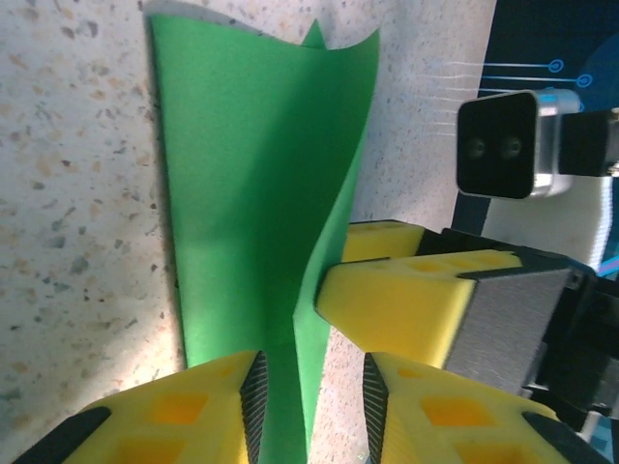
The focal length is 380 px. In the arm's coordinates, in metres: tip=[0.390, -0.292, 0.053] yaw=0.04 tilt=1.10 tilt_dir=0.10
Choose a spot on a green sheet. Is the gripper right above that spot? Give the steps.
Green sheet: at (265, 115)
Where the gripper would land: (205, 326)
Offset right in the picture ≈ 0.031 m
Offset up in the picture ≈ 0.056 m
Picture right, in the arm's axes = (cos(yaw), sin(yaw)) = (cos(0.04), sin(0.04)) = (0.999, 0.040)
Picture up, in the arm's axes = (-sin(yaw), cos(yaw)) = (-0.040, 0.999)
Move = offset right * picture right + offset up * picture up = 0.031 * (0.999, 0.040) + 0.056 * (-0.040, 0.999) = (0.029, 0.057) m
Target = tip + move = (0.390, -0.292) + (0.029, 0.057) = (0.419, -0.235) m
Distance to move = sqrt(0.029^2 + 0.057^2) = 0.064 m
Lined up (within 0.02 m)? 0.064 >= 0.02, so no
